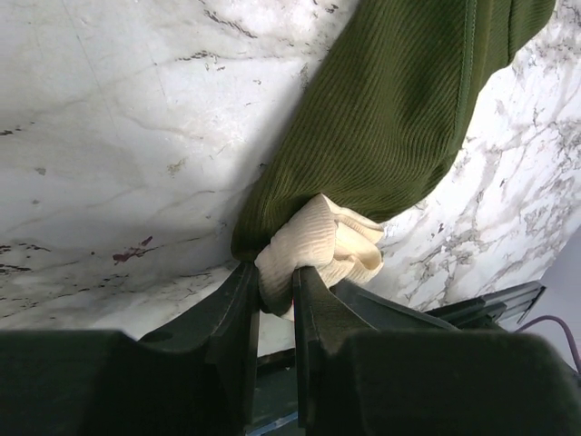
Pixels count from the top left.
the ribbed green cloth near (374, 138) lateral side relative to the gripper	right
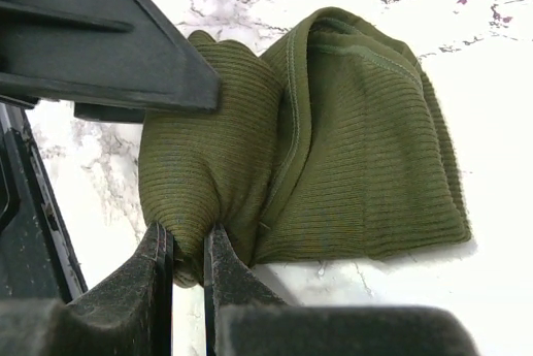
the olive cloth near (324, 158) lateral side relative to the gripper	right
